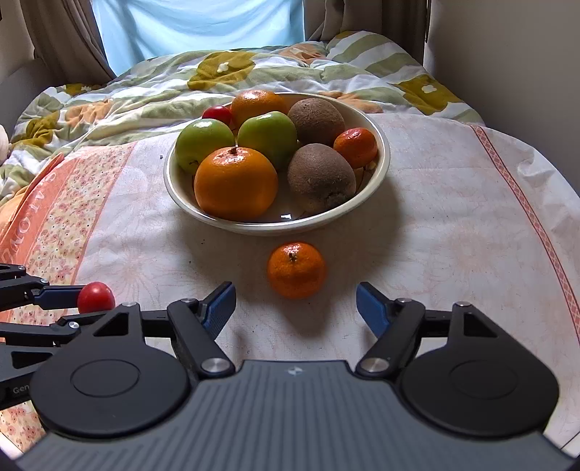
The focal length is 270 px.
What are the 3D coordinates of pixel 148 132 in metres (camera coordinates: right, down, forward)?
(-0.430, -0.269, 0.689)

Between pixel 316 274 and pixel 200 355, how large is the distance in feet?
0.351

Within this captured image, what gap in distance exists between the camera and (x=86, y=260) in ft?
0.654

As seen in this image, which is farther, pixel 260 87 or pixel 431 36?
pixel 431 36

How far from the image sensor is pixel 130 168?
281mm

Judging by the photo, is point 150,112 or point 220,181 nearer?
point 220,181

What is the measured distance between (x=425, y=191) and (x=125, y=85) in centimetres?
130.8

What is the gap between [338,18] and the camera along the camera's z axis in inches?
36.03

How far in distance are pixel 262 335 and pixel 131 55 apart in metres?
1.724

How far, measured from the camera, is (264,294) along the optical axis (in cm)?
17.9

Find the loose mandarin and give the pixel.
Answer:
(295, 270)

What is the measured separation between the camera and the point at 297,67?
2.449 ft

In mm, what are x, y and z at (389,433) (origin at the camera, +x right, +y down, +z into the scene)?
(17, 38, 35)

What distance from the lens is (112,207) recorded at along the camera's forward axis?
0.240m

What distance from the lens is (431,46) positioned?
99.9 cm

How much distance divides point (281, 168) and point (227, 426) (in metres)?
0.206

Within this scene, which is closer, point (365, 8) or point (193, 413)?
point (193, 413)

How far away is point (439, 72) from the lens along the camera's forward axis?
1.017 m

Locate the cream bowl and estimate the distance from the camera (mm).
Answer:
[232, 225], 173 mm
